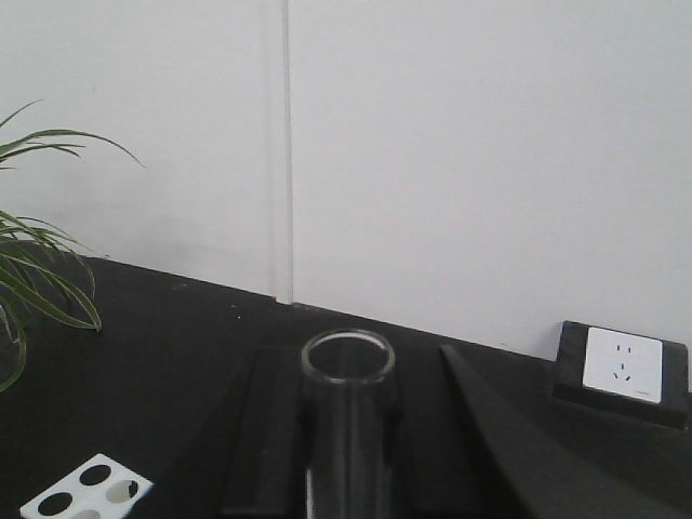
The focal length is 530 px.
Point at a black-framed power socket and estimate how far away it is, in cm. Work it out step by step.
Pixel: (611, 370)
Edges: (617, 412), (633, 334)
Span in the image = √((633 − 617)² + (412 − 334)²) = 80 px
Real span ≈ 10.2 cm
Depth = focal length × real span / span in the image = 530 × 10.2 / 80 = 67.6 cm
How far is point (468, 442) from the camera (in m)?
0.09
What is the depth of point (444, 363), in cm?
10.8
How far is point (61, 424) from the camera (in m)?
0.62
